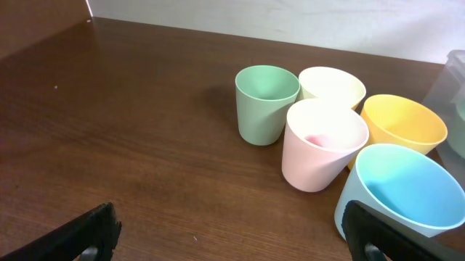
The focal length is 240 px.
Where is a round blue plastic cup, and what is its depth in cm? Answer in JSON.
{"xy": [399, 182], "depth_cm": 22.0}
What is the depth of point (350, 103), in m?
0.285
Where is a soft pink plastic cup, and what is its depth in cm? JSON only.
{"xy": [327, 133], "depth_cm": 27.0}
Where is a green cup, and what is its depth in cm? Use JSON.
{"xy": [267, 83], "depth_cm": 31.1}
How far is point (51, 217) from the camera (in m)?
0.233
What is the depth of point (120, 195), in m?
0.255
